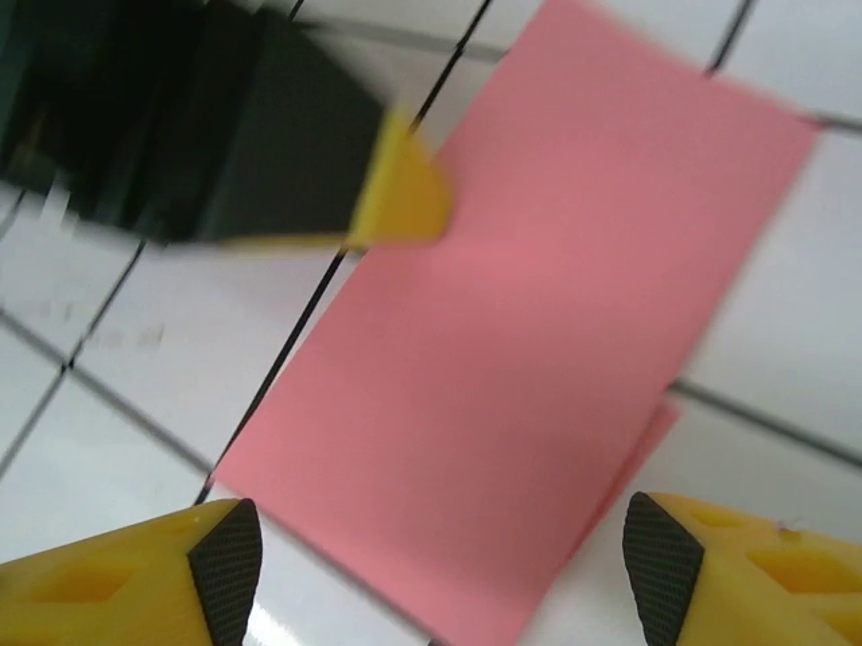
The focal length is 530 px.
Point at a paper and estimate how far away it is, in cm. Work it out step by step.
Pixel: (539, 364)
Endpoints: (352, 574), (702, 77)
Size in the image = √((702 − 352)² + (574 − 77)²) = 608 px
Actual size ≈ 20.9 cm
Distance = focal length × actual size ÷ size in the image = 530 × 20.9 ÷ 608 = 18.2 cm
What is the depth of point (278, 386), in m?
0.201
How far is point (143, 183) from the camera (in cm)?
11.8
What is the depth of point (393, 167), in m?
0.132
